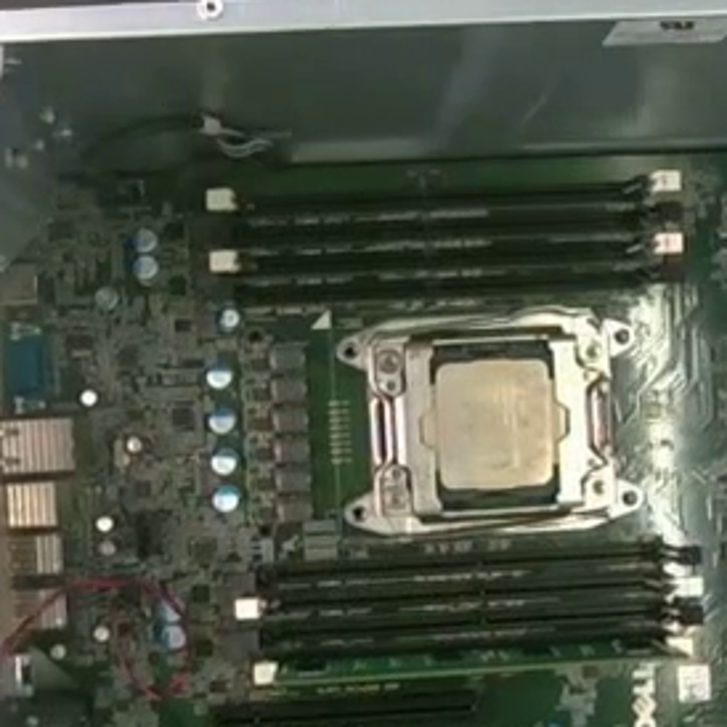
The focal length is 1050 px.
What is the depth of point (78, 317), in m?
0.354
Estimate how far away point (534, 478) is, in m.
0.354
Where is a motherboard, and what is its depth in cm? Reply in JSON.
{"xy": [383, 457], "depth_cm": 35.5}
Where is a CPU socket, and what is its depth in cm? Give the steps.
Pixel: (489, 407)
Edge pixels: (373, 428), (612, 416)
Span in pixels = sqrt((612 - 373)^2 + (428 - 416)^2) = 239 px
True span: about 8.2 cm
Depth = focal length * true span / span in pixels = 1050 * 8.2 / 239 = 36.0 cm
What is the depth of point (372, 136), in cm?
33.4
